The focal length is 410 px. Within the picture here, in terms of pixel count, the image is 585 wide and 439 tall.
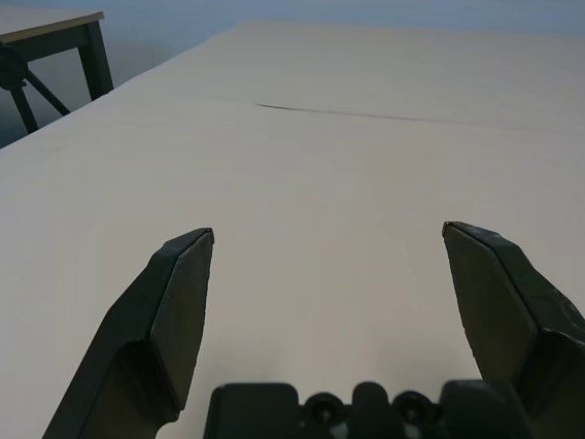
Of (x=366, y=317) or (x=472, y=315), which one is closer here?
(x=472, y=315)

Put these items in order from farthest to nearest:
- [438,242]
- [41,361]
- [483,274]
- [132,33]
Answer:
[132,33] > [438,242] > [41,361] > [483,274]

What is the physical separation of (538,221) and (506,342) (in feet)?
0.712

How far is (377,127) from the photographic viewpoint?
40.1cm

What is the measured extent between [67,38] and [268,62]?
0.655 m

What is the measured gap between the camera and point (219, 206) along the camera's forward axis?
27.2 centimetres

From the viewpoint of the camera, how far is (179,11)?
4.196 feet

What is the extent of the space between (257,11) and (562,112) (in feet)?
3.120

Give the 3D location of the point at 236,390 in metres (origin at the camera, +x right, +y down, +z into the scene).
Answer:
(-0.009, 0.027, 0.063)

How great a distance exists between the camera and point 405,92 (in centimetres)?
50.1

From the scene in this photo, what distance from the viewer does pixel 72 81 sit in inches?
63.80

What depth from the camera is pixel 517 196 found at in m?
0.292

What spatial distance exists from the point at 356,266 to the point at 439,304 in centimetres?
4.8

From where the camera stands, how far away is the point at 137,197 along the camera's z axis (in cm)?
28.1

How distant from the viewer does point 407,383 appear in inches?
6.44

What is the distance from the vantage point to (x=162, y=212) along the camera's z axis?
0.265m

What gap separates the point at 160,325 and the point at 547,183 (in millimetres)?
321

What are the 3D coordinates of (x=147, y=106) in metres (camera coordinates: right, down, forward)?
(-0.156, -0.122, 0.443)

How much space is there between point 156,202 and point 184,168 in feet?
0.170

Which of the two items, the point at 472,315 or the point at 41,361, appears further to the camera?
the point at 41,361

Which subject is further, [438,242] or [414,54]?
[414,54]

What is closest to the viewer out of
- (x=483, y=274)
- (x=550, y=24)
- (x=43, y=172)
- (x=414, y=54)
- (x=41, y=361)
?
(x=483, y=274)

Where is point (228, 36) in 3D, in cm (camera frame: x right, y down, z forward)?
(-12.5, -35.6, 79.4)
